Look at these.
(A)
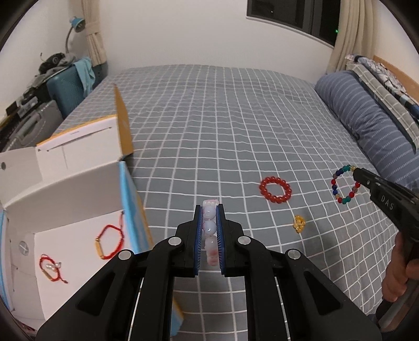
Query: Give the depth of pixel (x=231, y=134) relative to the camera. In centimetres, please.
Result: 47.1 cm
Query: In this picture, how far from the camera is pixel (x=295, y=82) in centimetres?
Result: 83.5 cm
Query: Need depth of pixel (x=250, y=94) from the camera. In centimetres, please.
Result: 70.1 cm
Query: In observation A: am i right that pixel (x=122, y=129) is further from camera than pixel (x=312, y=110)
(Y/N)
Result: N
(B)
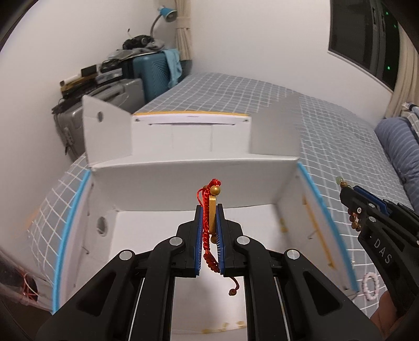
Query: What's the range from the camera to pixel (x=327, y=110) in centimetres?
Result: 75.0 cm
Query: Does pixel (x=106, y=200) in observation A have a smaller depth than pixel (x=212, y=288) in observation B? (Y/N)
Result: N
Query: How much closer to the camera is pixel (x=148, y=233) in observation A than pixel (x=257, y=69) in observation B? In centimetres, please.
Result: 66.6 cm
